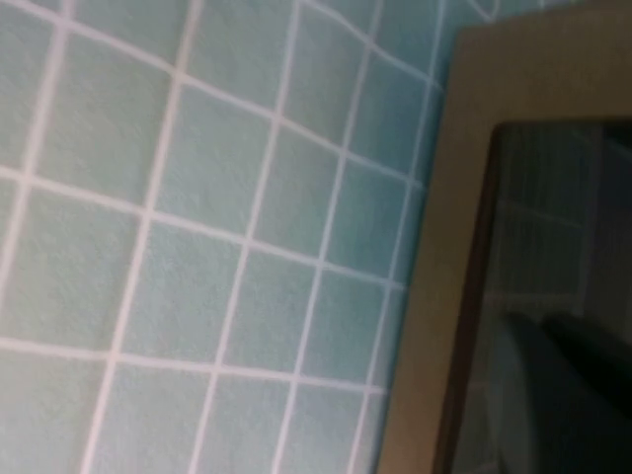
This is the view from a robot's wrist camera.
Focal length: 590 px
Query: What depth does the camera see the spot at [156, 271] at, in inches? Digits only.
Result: 8.5
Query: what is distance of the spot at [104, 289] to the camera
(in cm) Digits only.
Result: 20.4
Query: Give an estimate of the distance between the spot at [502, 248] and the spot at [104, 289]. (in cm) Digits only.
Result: 17.1
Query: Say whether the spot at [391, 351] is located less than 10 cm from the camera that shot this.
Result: nope
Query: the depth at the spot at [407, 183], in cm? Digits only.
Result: 30.3
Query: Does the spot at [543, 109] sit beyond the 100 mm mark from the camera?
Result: yep
